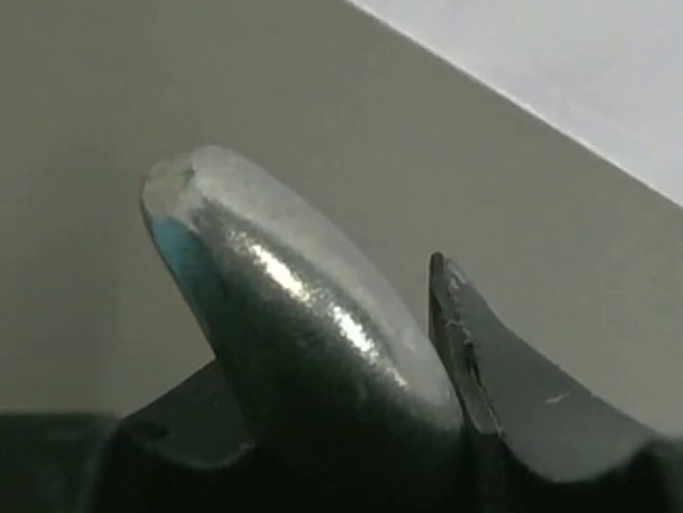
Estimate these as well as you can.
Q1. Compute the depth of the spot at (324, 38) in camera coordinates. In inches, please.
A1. About 14.3 inches

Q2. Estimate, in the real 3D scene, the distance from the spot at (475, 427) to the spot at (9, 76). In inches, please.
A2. About 8.9 inches

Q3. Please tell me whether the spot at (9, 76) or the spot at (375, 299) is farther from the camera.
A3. The spot at (9, 76)

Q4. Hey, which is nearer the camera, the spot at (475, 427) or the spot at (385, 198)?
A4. The spot at (475, 427)

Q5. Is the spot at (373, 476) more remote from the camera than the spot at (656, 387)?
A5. No

